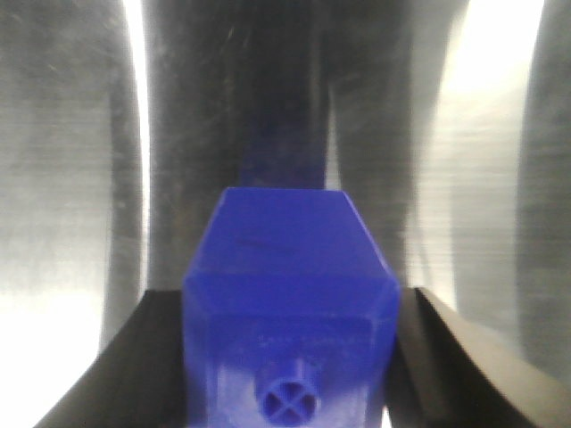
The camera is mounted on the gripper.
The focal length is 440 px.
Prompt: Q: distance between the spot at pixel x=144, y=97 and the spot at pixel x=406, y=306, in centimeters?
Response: approx. 13.8 centimetres

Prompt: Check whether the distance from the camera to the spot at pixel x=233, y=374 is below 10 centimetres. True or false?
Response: true

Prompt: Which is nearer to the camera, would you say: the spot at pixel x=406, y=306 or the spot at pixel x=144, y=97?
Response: the spot at pixel x=406, y=306

